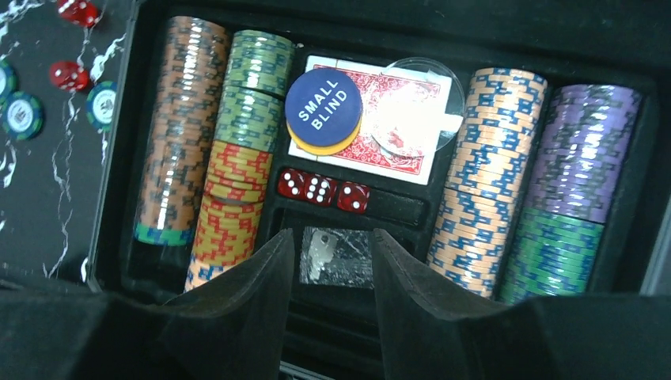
[request] Give the straight-line distance between the red card deck at column 373, row 150 and the tool tip. In cm, please. Digits only.
[reply] 8.1
